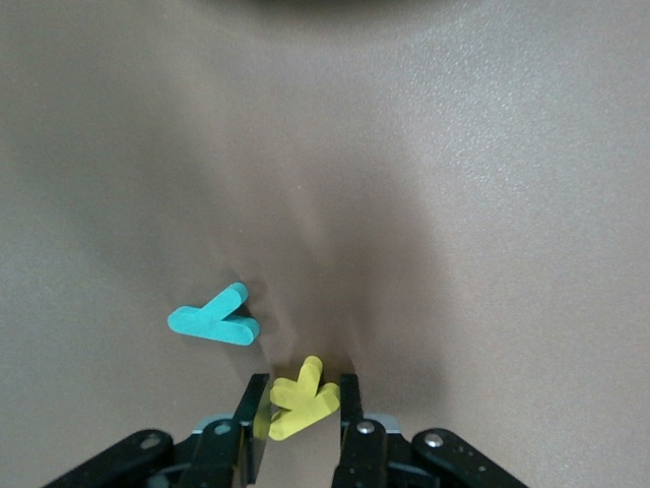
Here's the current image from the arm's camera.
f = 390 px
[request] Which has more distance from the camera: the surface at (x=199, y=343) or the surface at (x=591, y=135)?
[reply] Comparing how far the surface at (x=591, y=135) and the surface at (x=199, y=343) are from the camera, the farther is the surface at (x=199, y=343).
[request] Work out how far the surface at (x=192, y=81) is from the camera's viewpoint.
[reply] Measured from the camera, the surface at (x=192, y=81) is 14.2 cm away.
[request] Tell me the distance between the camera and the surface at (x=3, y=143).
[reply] The estimated depth of the surface at (x=3, y=143) from the camera is 15.5 cm.
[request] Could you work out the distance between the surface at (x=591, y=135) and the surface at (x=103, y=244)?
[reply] The distance of the surface at (x=591, y=135) from the surface at (x=103, y=244) is about 18.5 cm.
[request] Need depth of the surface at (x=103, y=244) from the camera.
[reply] From the lens, the surface at (x=103, y=244) is about 15.9 cm away.
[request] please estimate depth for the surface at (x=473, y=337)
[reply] Judging by eye, the surface at (x=473, y=337) is 14.8 cm from the camera.
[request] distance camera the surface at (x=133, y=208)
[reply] The camera is separated from the surface at (x=133, y=208) by 15.4 cm.
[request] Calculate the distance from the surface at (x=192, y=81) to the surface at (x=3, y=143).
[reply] The actual distance between the surface at (x=192, y=81) and the surface at (x=3, y=143) is close to 8.3 cm.
